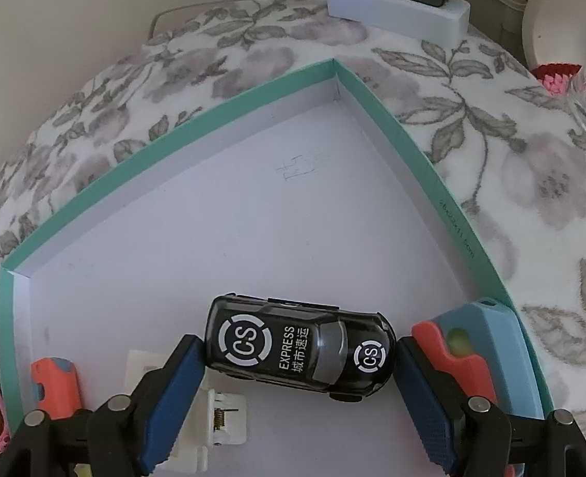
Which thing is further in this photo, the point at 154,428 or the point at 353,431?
the point at 353,431

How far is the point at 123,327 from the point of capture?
0.159m

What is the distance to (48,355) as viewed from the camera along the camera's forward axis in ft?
0.551

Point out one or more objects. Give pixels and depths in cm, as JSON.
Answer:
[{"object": "black toy car", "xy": [299, 352], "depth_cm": 9.9}]

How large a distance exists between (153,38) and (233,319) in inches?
14.44

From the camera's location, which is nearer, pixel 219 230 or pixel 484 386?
pixel 484 386

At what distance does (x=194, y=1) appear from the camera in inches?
12.14

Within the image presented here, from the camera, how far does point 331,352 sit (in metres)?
0.099

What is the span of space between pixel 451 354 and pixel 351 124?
0.132 metres

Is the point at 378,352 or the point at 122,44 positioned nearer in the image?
the point at 378,352

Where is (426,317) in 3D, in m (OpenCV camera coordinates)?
(0.057, 0.034, 0.126)

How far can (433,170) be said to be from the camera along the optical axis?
120 millimetres

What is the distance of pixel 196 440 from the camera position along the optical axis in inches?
3.72

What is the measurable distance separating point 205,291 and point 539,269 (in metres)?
0.168

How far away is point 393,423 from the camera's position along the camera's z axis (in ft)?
0.367

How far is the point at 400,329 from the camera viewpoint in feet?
0.415

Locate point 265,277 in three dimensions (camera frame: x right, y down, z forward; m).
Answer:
(-0.013, 0.019, 0.150)

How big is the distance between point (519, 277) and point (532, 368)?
0.055 metres
